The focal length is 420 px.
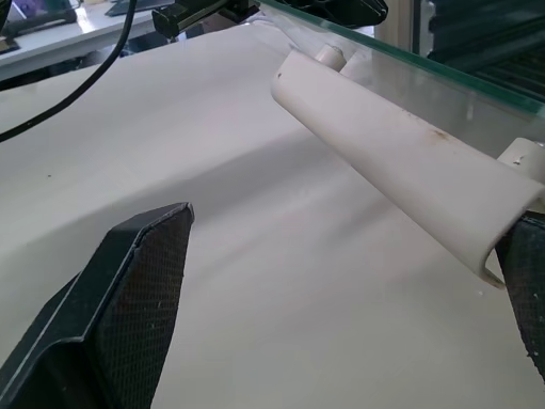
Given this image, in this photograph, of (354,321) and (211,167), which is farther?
(211,167)

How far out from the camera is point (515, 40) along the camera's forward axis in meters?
0.36

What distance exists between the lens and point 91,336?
0.06 meters

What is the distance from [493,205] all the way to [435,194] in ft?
0.04

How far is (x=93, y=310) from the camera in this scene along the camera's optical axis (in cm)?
6.1

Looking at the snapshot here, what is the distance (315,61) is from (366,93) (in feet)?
0.11

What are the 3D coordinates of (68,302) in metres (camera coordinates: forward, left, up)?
(0.063, 0.030, -0.015)

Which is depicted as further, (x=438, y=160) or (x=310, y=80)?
(x=310, y=80)

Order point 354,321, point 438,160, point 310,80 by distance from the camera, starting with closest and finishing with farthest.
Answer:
point 438,160
point 310,80
point 354,321

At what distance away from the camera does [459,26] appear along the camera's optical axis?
31.5 cm

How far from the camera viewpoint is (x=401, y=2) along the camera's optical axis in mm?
262

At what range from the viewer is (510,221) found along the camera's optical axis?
0.08 m

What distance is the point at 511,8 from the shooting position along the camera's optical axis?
0.34 metres

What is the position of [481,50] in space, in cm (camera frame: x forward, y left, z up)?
(34.0, -17.2, 12.7)

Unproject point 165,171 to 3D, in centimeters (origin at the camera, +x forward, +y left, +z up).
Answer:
(39.1, 9.8, 3.1)

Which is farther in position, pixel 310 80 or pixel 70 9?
pixel 70 9

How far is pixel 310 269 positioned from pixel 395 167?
162mm

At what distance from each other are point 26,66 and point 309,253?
99.0 centimetres

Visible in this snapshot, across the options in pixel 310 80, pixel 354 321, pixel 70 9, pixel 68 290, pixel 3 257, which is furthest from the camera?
pixel 70 9

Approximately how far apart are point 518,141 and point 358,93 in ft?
0.16

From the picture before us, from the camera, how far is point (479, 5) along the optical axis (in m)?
0.32

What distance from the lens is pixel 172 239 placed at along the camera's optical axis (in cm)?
8.9

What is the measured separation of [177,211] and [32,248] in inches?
11.75
